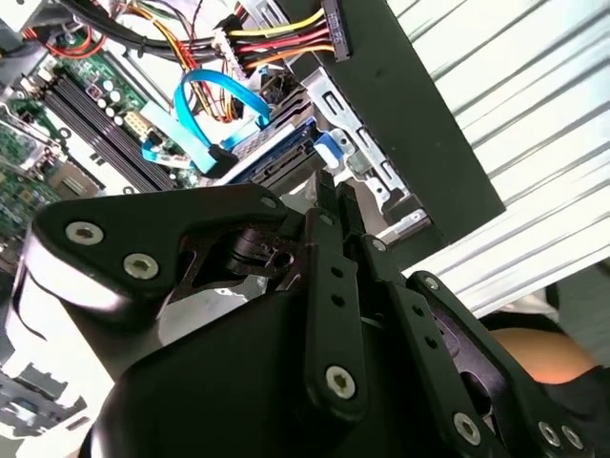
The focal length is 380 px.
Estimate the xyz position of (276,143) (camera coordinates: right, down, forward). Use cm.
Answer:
(-1.5, -4.7, 21.3)

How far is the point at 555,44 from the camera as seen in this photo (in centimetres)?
31.9

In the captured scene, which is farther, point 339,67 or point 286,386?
point 339,67

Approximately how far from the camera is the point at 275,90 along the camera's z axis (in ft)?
1.00

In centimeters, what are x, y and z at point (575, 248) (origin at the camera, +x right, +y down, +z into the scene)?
(30.7, 2.4, 42.2)

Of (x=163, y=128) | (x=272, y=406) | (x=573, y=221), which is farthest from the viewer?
(x=573, y=221)

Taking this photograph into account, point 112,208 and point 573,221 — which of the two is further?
point 573,221

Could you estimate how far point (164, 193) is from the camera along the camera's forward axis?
0.09m

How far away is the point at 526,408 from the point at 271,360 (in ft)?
0.20

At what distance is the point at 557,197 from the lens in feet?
1.29

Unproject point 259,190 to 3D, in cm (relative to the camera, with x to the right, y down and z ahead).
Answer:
(-1.4, -1.1, 11.8)

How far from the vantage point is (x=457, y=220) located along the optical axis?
0.678 ft

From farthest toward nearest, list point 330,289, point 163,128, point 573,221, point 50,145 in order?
point 573,221
point 50,145
point 163,128
point 330,289

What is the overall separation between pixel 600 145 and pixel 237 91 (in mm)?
357

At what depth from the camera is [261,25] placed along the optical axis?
0.16 meters

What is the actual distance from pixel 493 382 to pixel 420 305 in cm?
2.7

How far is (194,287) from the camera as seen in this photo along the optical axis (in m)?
0.10

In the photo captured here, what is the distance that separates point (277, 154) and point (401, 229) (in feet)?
0.27

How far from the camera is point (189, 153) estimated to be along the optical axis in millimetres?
158

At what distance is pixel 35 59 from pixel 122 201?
32.4 centimetres

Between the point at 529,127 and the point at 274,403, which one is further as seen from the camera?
the point at 529,127

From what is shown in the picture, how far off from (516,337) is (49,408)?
1.765 ft

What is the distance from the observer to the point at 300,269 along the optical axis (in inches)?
3.78
